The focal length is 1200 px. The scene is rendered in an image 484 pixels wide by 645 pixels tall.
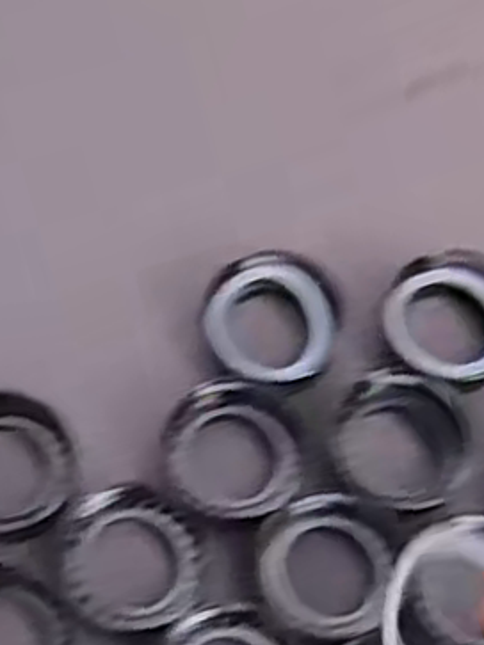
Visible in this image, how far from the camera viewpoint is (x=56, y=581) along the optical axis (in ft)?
1.74

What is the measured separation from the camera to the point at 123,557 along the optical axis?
1.780 ft

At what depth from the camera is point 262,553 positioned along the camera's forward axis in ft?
1.77

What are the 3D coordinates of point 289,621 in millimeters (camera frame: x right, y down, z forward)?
(21, 133, 526)

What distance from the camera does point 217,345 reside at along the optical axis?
581 millimetres

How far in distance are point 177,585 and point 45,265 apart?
0.42 meters

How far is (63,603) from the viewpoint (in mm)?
526

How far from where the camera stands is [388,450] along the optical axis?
1.900 feet

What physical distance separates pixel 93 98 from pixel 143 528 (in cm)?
47.0

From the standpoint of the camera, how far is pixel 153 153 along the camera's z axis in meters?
0.94

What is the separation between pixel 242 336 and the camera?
600mm

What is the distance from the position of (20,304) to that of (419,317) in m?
0.37

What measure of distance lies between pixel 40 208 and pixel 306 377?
37.7cm

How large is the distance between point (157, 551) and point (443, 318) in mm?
192

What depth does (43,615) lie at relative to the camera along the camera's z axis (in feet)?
1.71

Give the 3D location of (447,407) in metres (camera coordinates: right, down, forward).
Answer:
(0.100, 0.042, 0.595)

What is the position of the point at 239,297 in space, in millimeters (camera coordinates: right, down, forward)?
(-2, -12, 602)
